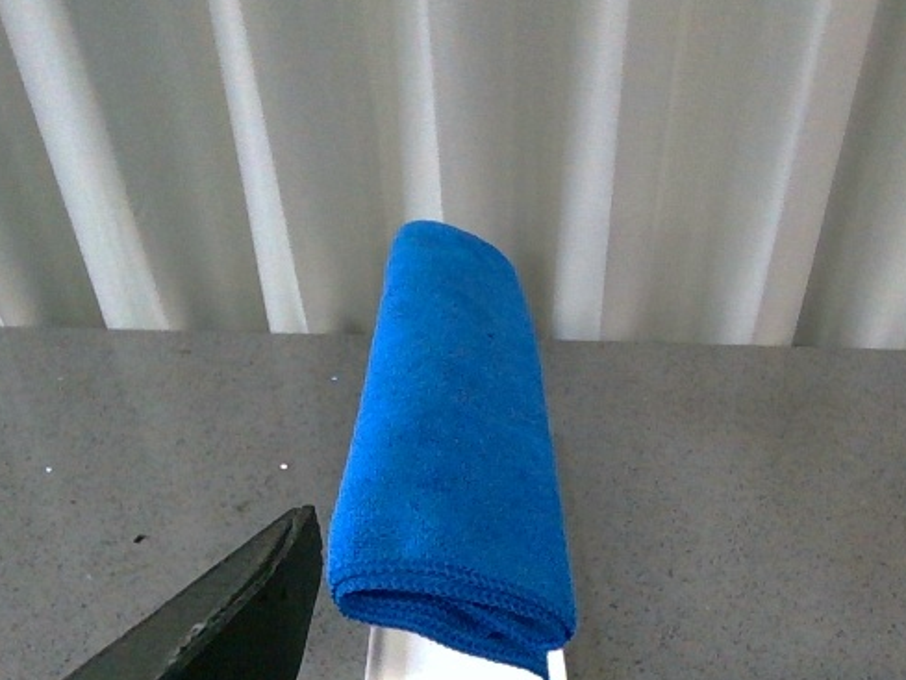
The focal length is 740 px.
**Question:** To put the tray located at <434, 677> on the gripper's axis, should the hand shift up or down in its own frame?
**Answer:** down

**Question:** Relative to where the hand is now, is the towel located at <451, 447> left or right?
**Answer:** left

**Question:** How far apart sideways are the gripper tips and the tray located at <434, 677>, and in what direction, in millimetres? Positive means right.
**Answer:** -68

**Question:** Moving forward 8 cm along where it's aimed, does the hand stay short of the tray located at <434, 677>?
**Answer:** yes

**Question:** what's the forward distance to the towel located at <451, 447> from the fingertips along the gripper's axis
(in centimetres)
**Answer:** 19.8

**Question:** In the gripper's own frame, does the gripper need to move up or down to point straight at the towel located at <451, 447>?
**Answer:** down

